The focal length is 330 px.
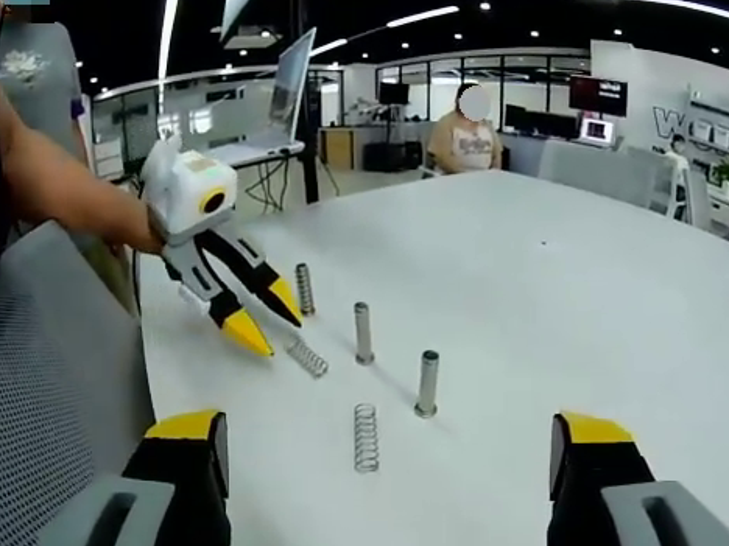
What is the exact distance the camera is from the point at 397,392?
0.252 meters

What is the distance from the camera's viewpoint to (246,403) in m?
0.244

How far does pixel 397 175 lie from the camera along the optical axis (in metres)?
4.734

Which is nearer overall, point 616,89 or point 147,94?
point 616,89

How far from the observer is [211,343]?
0.317m

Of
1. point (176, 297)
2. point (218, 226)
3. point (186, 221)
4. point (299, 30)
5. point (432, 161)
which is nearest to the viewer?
point (186, 221)

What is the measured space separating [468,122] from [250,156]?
1905 millimetres

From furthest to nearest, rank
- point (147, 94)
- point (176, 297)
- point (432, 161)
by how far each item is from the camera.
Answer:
point (147, 94) > point (432, 161) > point (176, 297)

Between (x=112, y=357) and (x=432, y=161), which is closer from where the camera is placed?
(x=112, y=357)

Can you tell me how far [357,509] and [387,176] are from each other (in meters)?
4.809

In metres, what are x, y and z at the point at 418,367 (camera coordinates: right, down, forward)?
(0.046, 0.082, 0.275)

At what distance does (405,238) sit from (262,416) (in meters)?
0.389

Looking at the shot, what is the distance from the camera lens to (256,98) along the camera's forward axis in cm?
480.5

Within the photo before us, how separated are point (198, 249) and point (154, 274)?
285mm

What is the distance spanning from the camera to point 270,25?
3.658 m

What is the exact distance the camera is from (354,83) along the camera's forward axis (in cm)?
512.0

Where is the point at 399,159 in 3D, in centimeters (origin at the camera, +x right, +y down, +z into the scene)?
(53.0, -176.0, 487.4)

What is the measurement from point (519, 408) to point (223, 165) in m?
0.310

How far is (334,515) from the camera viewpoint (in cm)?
15.8

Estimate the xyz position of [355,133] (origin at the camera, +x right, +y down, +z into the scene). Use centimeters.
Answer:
(-14.7, -216.9, 479.0)

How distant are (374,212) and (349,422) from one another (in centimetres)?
53.1

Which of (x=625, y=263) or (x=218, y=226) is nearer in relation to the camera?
(x=218, y=226)

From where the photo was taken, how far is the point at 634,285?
36.7 cm
